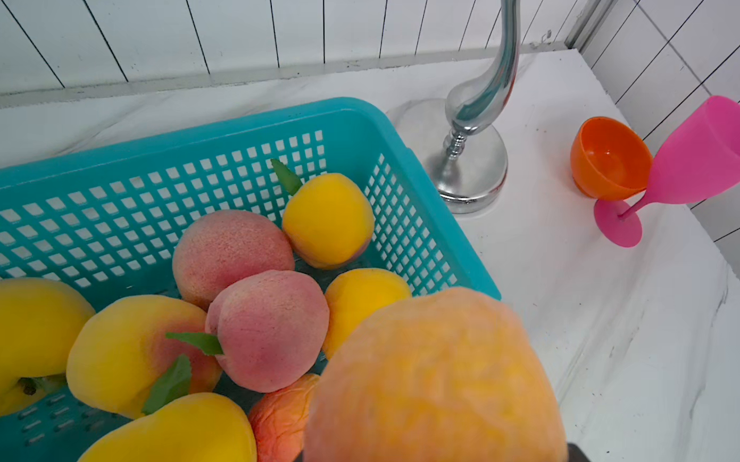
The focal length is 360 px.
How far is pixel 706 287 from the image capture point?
0.395 metres

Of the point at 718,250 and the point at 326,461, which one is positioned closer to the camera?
the point at 326,461

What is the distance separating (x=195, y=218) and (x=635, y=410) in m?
0.444

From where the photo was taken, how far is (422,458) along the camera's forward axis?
63 millimetres

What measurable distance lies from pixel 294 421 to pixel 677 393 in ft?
1.299

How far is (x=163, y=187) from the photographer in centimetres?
28.6

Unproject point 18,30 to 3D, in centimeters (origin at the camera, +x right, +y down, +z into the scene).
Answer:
(-29.3, -15.8, 37.9)

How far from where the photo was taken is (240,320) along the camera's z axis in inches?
8.61

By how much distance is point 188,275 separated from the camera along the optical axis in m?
0.268

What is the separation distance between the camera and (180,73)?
17.74 inches

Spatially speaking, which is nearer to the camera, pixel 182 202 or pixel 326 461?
pixel 326 461

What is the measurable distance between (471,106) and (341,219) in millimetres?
170

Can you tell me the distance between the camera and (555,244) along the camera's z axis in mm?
394

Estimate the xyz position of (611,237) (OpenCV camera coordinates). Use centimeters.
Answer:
(30.7, 0.7, 40.9)

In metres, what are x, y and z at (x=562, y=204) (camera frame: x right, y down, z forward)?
(0.246, -0.032, 0.424)

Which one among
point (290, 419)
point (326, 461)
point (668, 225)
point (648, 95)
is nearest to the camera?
point (326, 461)

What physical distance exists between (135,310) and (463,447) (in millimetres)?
239

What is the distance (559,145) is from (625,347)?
0.864 ft

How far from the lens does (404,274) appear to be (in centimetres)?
32.3

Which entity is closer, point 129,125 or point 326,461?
point 326,461

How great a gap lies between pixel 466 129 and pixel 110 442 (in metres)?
0.349

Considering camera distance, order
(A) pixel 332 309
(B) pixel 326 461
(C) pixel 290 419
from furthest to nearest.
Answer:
(A) pixel 332 309 → (C) pixel 290 419 → (B) pixel 326 461

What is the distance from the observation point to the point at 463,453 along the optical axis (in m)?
0.063
